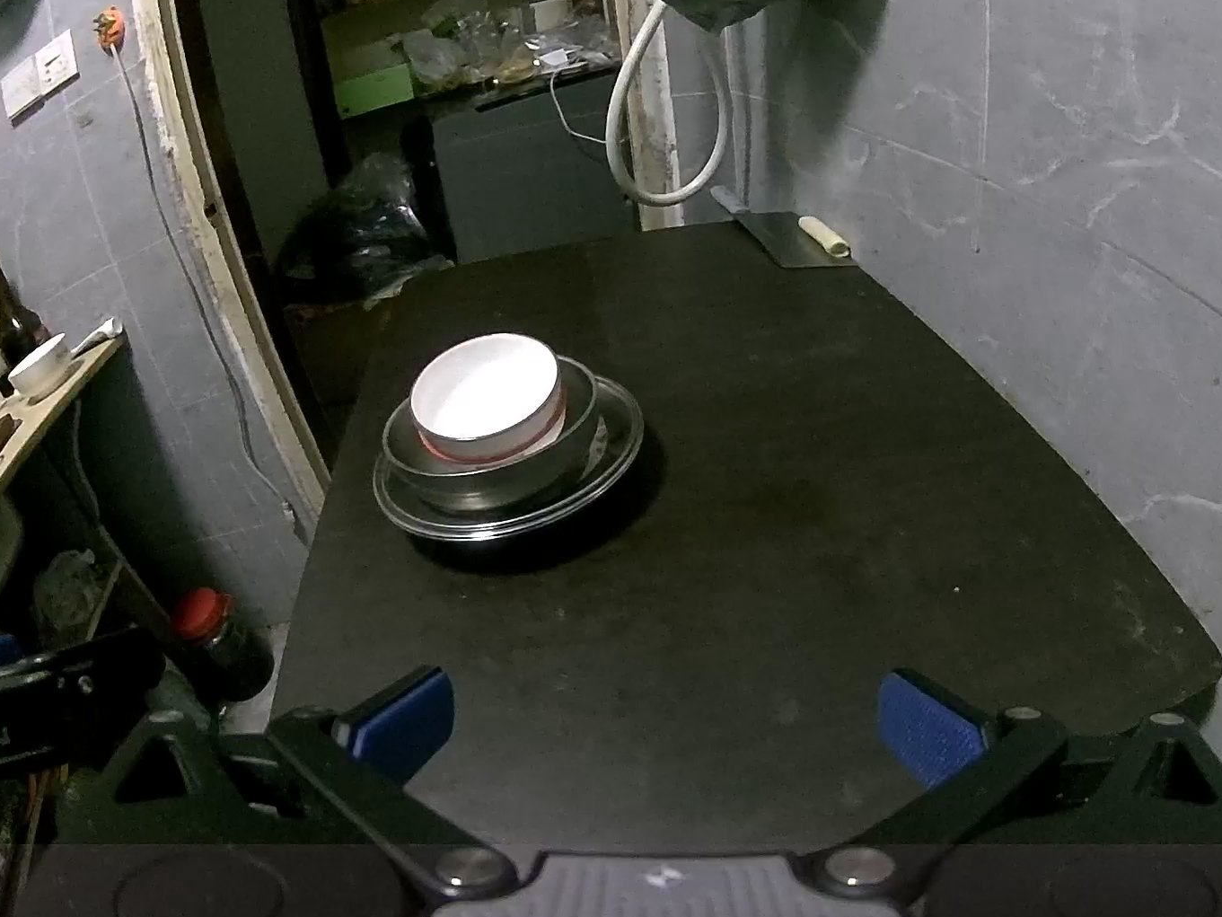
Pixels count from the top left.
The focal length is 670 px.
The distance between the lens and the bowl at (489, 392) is 36 cm.
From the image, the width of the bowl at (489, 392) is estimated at 9 cm.
